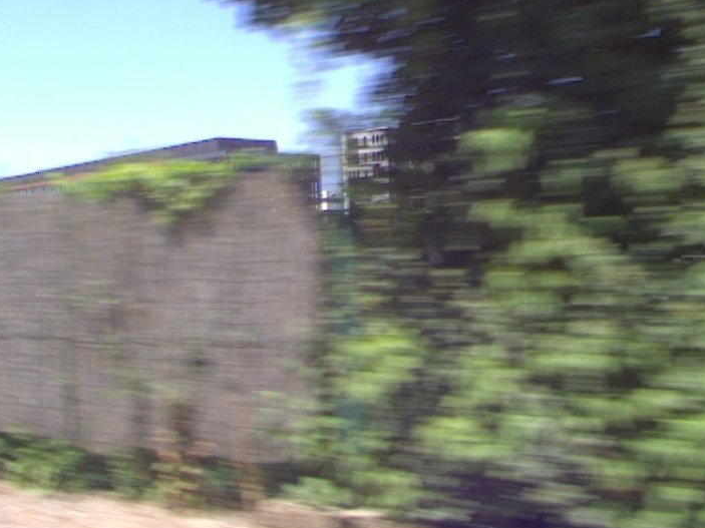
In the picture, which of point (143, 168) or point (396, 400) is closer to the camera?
point (396, 400)

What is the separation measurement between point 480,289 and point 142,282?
211 centimetres

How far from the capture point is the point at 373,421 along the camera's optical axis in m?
4.59

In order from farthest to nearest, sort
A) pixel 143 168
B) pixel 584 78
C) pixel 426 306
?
pixel 143 168
pixel 426 306
pixel 584 78

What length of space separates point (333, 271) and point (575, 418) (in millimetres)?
1773

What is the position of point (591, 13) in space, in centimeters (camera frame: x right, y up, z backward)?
(87, 88, -363)

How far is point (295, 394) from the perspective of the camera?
187 inches

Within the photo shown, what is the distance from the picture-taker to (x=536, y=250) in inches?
146

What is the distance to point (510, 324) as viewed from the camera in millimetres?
3933

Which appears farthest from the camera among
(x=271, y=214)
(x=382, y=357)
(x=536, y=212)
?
(x=271, y=214)

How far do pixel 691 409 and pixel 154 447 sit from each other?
9.64 feet

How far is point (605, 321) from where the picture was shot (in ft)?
11.9

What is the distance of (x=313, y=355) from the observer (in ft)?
15.4

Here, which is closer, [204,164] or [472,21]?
[472,21]

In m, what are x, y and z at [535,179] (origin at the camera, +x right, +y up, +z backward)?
(0.70, 0.31, -3.81)

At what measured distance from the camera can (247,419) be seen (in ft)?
16.2

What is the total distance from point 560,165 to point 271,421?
195 centimetres

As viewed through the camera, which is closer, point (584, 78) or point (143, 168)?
point (584, 78)

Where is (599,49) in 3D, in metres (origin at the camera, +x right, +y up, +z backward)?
(0.90, 0.75, -3.63)

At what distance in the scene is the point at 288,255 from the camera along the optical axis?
189 inches

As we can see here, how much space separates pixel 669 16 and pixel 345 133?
132 centimetres

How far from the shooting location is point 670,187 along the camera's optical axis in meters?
3.41

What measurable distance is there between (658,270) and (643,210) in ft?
0.75
